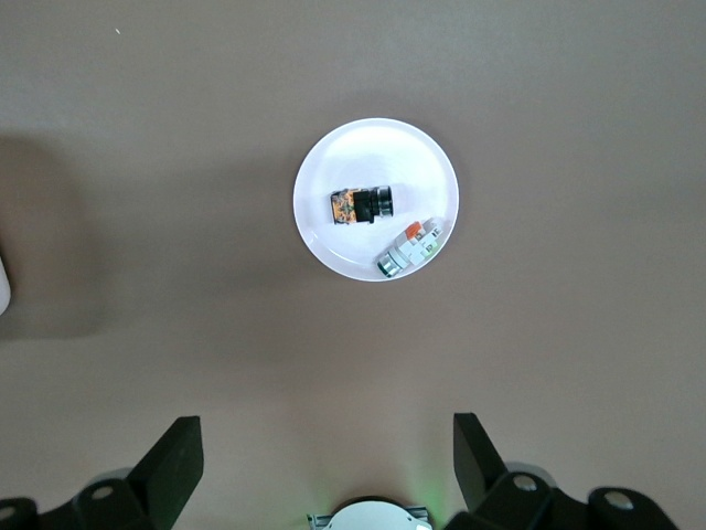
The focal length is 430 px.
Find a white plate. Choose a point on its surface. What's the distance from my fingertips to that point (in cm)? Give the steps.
Where the fingertips would meet: at (327, 422), depth ≈ 16.4 cm
White plate: at (373, 151), depth ≈ 47.1 cm
Ahead = object depth - fingertip depth = 47.1 - 16.4 = 30.7 cm
Right of the fingertips ≈ 3.1 cm
Down from the fingertips ≈ -18.6 cm
Total distance = √(ahead² + right² + down²) = √(30.7² + 3.1² + (-18.6)²) = 36.0 cm
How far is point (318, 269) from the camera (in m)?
0.524
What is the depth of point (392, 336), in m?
0.556
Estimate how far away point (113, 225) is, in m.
0.504
